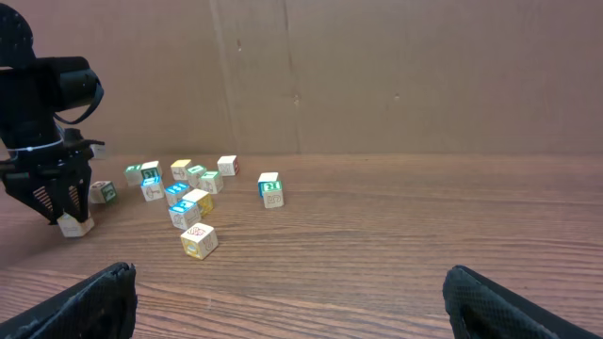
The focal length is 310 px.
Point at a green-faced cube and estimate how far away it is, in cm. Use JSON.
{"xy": [273, 197], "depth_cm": 47.3}
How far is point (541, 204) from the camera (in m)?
0.415
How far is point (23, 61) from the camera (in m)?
0.354
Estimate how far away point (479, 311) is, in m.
0.078
